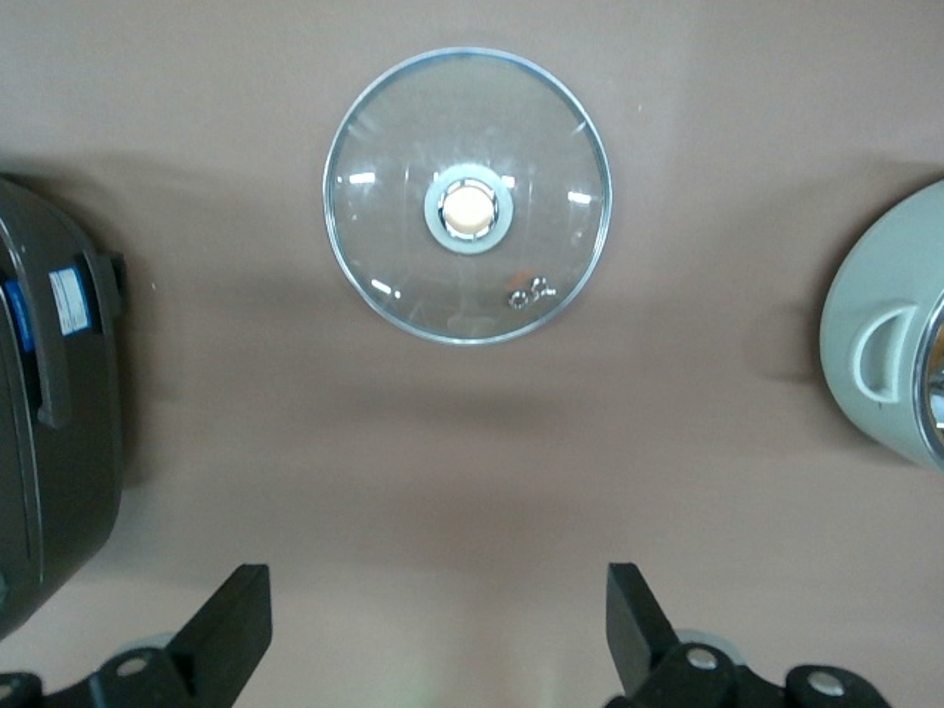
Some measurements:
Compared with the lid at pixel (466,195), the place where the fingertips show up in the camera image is lower.
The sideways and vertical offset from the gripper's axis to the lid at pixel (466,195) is 2 mm right and 165 mm up.
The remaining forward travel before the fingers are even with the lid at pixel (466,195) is 293 mm.
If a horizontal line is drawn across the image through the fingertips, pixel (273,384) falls above it.
